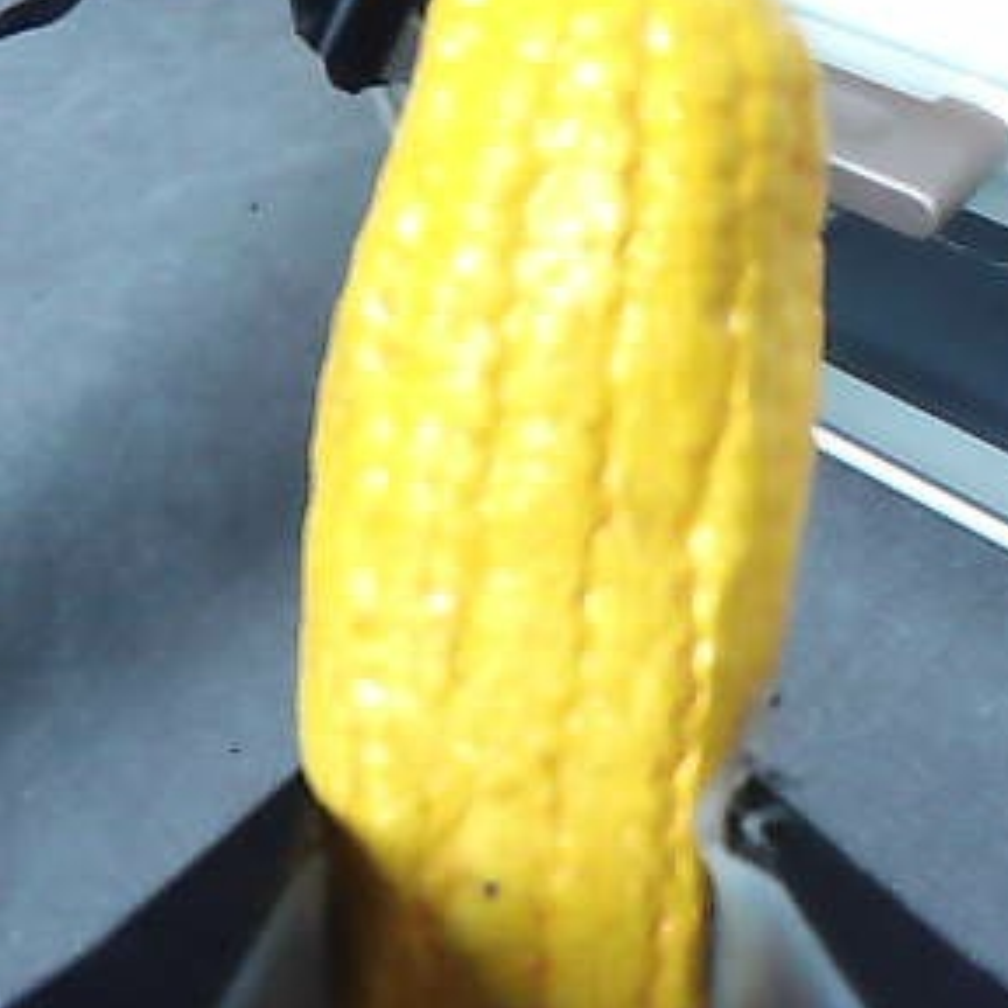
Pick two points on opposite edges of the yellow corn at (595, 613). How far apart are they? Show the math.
Actual size ≈ 3.6 cm
Edges: (302, 586), (783, 631)
Size in the image = sqrt((783 - 302)^2 + (631 - 586)^2) = 483 px
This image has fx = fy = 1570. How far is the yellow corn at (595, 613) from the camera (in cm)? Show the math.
Distance = focal length * actual size / size in the image = 1570 * 3.6 / 483 = 11.7 cm
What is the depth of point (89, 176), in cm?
64.0
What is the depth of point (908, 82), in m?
0.31
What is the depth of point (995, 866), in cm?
41.9
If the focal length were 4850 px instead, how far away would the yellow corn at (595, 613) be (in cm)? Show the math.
Distance = focal length * actual size / size in the image = 4850 * 3.6 / 483 = 36.1 cm
